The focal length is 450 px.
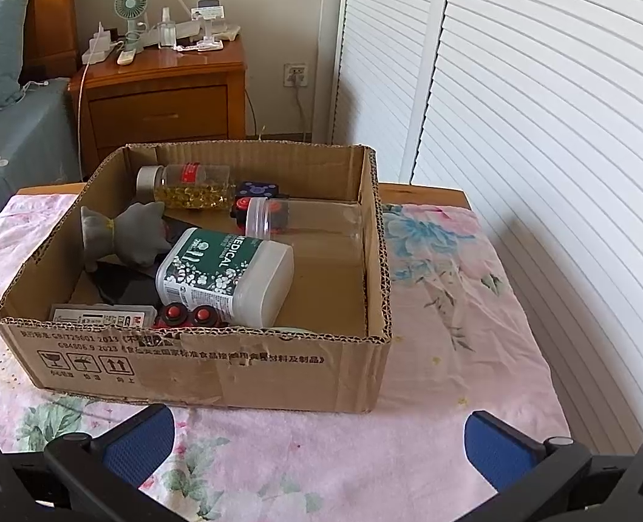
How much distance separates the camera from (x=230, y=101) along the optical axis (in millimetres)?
1147

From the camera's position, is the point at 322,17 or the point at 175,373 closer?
the point at 175,373

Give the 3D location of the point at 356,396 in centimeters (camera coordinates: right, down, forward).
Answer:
(2.2, 8.2, 26.6)

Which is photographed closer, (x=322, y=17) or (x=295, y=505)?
(x=295, y=505)

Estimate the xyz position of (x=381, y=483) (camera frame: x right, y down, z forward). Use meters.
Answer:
(0.037, 0.135, 0.252)

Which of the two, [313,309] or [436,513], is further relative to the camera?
[313,309]

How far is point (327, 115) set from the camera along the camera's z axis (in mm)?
1621

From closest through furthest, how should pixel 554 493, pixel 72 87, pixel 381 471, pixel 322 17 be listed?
pixel 554 493 → pixel 381 471 → pixel 72 87 → pixel 322 17

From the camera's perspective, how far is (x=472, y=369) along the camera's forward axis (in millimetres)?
321

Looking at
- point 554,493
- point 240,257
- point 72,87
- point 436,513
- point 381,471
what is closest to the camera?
point 554,493

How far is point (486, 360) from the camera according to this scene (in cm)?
32.6

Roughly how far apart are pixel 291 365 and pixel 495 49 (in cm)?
53.9

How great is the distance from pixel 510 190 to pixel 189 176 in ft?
1.347

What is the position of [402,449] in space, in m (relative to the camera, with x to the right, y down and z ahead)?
(0.053, 0.120, 0.270)

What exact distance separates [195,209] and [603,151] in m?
0.422

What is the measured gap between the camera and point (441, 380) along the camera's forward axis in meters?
0.312

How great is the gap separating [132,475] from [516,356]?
0.309 metres

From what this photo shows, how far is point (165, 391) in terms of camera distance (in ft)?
0.885

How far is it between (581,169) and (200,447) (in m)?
0.455

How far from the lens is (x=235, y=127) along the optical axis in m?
1.205

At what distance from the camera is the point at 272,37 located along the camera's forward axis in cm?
141.9

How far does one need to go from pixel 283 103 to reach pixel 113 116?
0.683m

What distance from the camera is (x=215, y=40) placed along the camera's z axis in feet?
3.959
